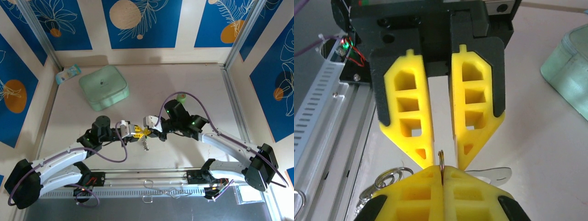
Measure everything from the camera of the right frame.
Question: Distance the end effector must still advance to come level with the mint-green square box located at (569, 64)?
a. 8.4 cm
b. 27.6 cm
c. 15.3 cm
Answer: b.

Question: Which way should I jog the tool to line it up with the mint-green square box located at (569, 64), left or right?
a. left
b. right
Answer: b.

